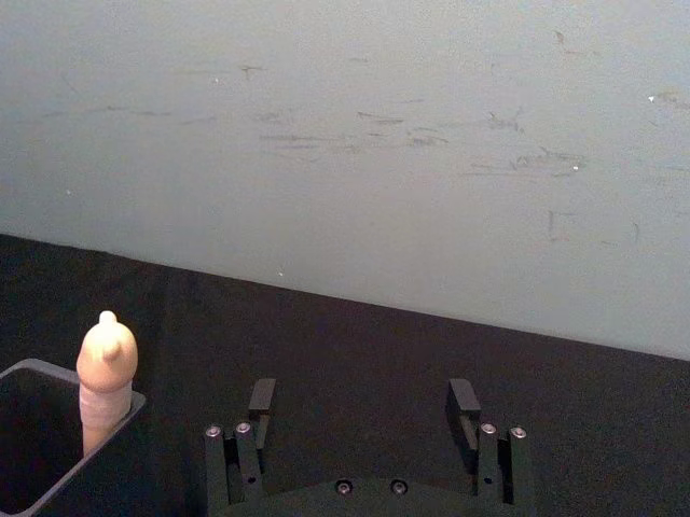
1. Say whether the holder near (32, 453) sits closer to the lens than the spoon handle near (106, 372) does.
No
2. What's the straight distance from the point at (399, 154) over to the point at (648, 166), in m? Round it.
They're about 0.18 meters apart.
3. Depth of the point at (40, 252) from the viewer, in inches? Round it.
21 inches, roughly.
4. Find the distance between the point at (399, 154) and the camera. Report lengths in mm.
That's 362 millimeters.
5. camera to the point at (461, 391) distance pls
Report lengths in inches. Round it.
Looks like 6 inches.
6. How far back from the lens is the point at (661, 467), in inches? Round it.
I'd say 10 inches.
